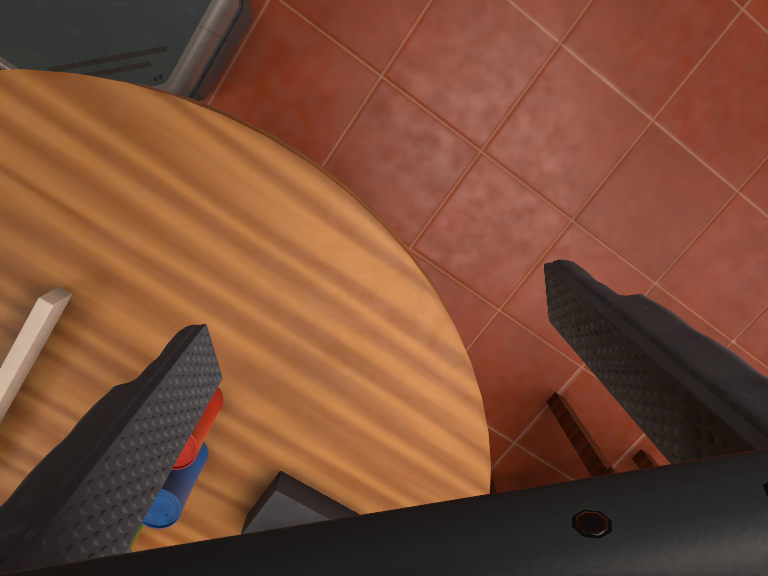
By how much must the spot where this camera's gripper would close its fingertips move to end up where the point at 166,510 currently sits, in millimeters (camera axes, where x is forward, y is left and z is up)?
(473, 272, -268)

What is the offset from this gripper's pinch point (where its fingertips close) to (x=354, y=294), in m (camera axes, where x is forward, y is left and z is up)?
(0.513, 0.037, 0.004)

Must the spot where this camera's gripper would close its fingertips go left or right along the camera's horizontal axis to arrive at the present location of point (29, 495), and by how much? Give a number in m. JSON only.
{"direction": "left", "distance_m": 0.074}

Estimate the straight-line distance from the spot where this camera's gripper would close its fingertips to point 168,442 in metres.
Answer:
0.085

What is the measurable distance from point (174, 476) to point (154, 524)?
0.063 m

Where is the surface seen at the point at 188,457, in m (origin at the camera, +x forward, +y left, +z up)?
(0.657, 0.238, -0.206)

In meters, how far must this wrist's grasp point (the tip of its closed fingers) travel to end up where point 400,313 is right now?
0.524

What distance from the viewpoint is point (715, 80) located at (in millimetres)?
1383

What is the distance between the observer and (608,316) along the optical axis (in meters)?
0.148

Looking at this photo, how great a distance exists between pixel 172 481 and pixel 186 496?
2.9cm

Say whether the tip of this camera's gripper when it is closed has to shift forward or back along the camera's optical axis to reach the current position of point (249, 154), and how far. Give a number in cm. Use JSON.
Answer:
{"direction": "forward", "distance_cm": 45.4}

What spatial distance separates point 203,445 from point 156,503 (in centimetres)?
11.4

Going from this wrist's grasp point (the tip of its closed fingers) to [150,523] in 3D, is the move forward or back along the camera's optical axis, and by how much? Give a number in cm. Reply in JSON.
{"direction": "forward", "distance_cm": 47.9}

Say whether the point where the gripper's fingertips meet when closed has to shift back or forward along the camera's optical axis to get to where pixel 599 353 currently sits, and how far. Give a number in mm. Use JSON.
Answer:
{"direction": "back", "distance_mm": 50}

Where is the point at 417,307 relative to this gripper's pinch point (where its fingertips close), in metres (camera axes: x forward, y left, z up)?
(0.521, -0.047, -0.013)

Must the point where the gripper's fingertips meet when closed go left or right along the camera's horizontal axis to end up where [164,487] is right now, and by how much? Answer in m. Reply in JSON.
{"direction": "left", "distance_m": 0.271}

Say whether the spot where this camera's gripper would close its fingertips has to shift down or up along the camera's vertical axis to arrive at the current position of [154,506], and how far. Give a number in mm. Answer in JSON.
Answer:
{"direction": "down", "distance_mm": 262}

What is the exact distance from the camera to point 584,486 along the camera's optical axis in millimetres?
73

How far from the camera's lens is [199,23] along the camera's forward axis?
3.549 feet

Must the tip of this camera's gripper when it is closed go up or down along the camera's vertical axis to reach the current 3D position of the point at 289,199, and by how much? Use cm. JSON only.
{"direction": "up", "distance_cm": 12.5}
